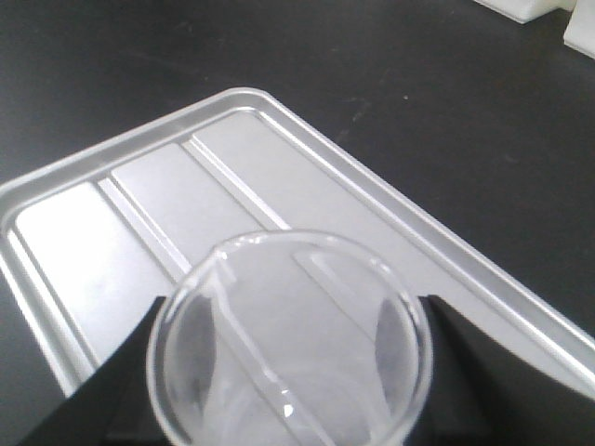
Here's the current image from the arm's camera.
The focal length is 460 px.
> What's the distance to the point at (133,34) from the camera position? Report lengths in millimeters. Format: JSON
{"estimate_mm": 317}
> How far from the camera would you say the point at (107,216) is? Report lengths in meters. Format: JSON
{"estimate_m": 0.204}
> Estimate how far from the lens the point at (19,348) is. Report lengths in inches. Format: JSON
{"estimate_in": 6.5}
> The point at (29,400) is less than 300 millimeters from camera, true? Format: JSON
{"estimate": true}
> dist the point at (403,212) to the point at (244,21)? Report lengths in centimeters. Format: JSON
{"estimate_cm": 20.7}
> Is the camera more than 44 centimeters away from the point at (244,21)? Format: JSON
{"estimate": false}
